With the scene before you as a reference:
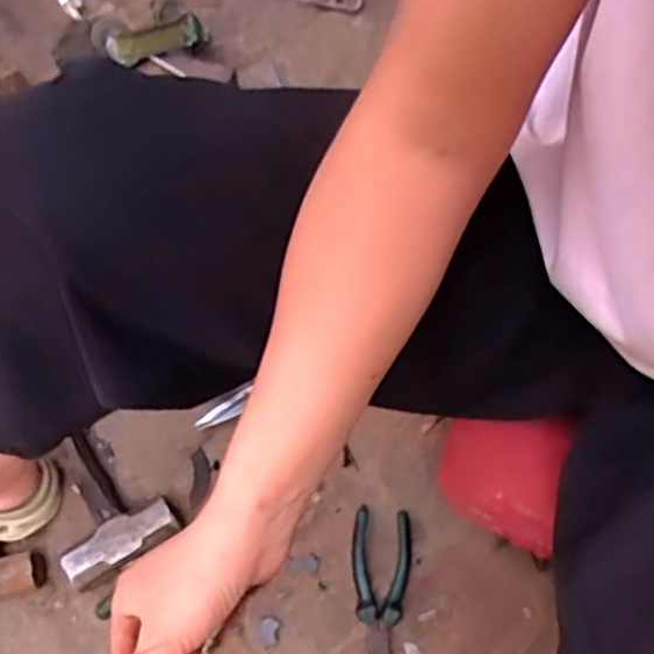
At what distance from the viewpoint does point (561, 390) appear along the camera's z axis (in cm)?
51.0

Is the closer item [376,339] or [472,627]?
[376,339]

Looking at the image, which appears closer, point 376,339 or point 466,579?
point 376,339

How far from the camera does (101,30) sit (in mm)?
869

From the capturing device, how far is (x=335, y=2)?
101.9 cm

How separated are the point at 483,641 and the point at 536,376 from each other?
12.92 inches

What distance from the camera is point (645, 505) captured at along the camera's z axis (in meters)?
0.418

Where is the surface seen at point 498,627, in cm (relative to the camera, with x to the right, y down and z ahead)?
(16.7, 29.0, 70.4)

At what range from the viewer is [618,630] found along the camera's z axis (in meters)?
0.392

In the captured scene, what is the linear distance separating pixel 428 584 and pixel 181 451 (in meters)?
0.280

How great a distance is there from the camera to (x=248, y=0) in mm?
1010

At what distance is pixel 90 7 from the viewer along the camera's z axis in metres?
0.981

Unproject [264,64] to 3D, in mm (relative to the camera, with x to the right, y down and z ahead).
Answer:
(-79, -339, 967)

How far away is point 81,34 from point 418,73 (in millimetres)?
787

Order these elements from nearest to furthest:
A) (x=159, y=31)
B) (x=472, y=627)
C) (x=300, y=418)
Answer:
1. (x=300, y=418)
2. (x=472, y=627)
3. (x=159, y=31)

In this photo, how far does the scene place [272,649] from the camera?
2.288ft

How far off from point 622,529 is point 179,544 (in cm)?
25.0

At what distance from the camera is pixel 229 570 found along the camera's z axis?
37.3 centimetres

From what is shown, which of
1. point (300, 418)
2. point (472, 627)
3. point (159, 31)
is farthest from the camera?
point (159, 31)

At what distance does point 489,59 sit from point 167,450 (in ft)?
1.841

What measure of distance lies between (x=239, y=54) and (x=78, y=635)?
0.700 meters

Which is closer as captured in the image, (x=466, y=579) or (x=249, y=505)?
(x=249, y=505)

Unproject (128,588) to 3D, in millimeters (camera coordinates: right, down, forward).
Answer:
(-104, 139, 402)
